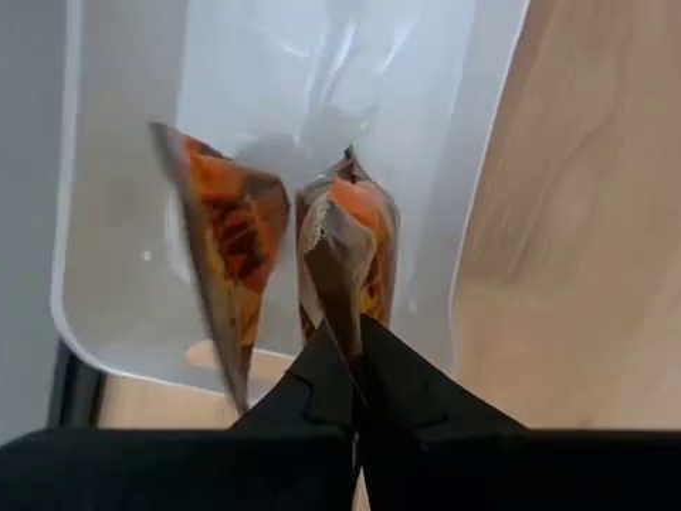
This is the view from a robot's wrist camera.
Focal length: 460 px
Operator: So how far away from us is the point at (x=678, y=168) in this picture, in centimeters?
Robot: 21.4cm.
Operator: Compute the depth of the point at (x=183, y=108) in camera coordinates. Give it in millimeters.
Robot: It's 203mm away.
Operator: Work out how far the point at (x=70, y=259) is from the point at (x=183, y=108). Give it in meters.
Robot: The distance is about 0.091m.
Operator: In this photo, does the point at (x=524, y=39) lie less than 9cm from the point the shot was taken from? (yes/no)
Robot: no
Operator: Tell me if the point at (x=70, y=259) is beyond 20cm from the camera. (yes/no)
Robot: no
